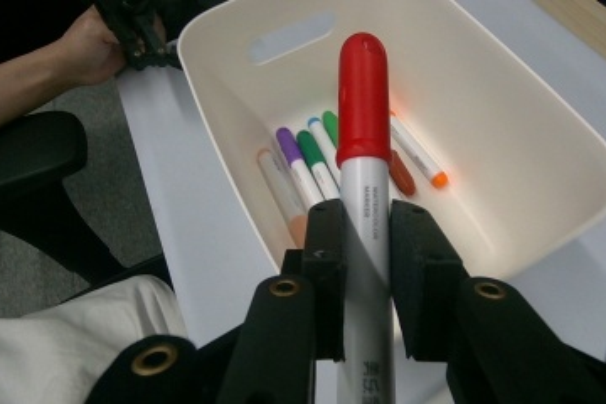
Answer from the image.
I'd like to know the width of the red cap. Reply in plain English.
About 1.5 cm across.
From where this photo was taken, how far away is the red cap? Reply in plain English.
It's roughly 10.5 cm from the lens.
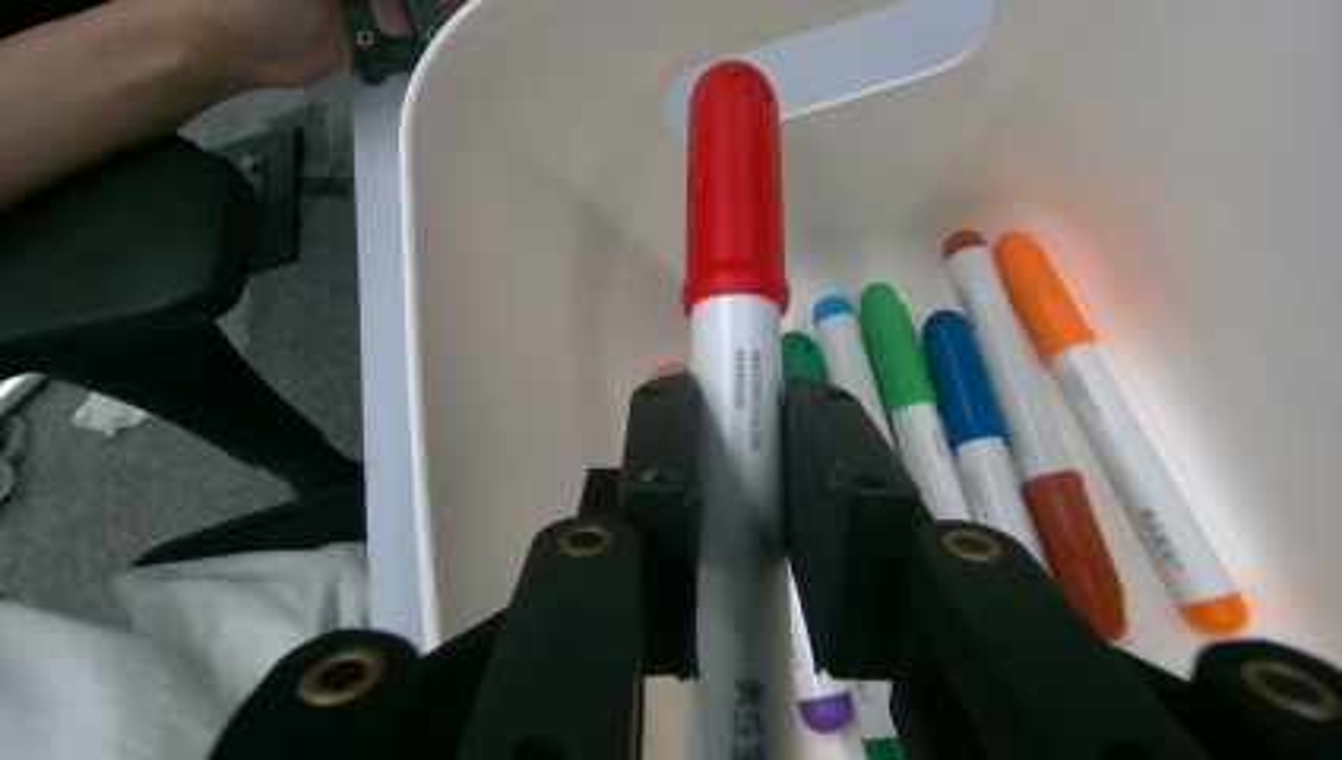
From where this photo was taken, how far away is the red cap near (732, 264)? Reply in plain English.
It's roughly 10.1 cm from the lens.
